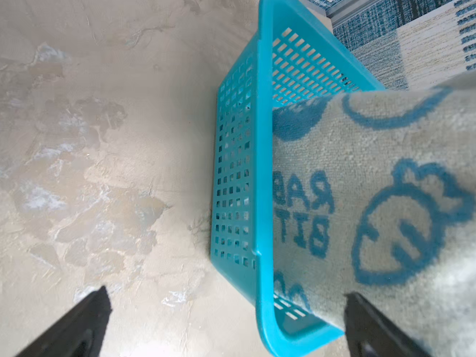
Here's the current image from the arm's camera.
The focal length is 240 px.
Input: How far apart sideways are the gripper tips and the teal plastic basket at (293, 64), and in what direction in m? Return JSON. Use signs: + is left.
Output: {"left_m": -0.079}
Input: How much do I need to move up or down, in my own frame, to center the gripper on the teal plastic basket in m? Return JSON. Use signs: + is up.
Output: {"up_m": 0.063}
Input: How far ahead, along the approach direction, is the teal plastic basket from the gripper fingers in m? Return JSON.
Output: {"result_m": 0.228}
